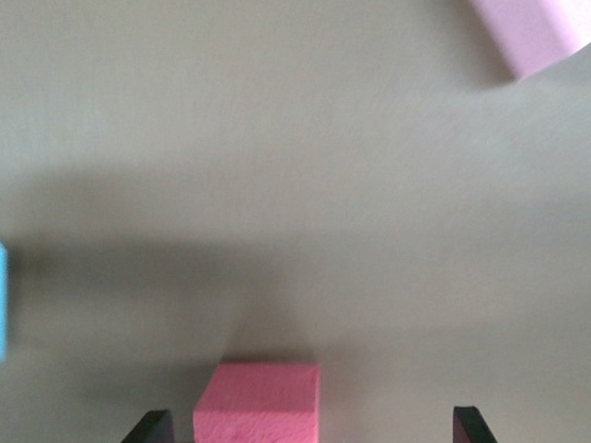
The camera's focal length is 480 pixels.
To slide the pink block at pixel (x=257, y=408) away from the pink foam-like cube at pixel (x=545, y=3), which way should I push it, left or right, from the camera's view?
=> Left.
Which of the pink foam-like cube at pixel (x=545, y=3) or the pink block at pixel (x=257, y=408) would come nearer the other if slid leftward in the camera's view?
=> The pink foam-like cube.
